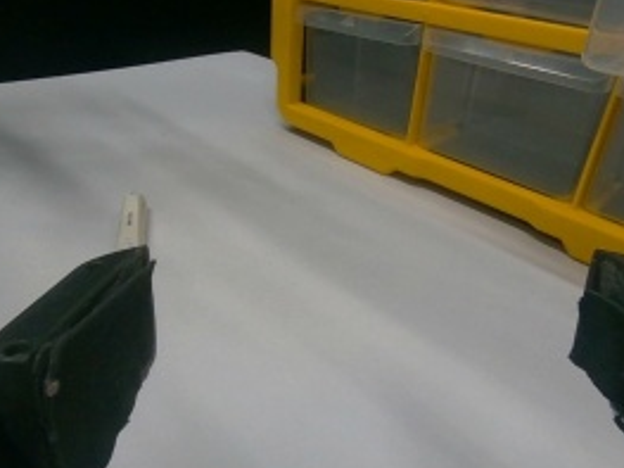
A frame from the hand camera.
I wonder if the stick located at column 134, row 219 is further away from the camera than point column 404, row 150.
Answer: no
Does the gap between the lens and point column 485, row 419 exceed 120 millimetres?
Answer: yes
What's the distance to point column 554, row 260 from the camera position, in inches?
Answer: Somewhere near 11.8 inches.
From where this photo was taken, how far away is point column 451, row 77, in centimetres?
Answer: 33.8 centimetres.
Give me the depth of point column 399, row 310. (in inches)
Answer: I'd say 10.0 inches.
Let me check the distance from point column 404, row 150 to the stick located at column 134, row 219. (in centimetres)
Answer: It's about 19.1 centimetres.
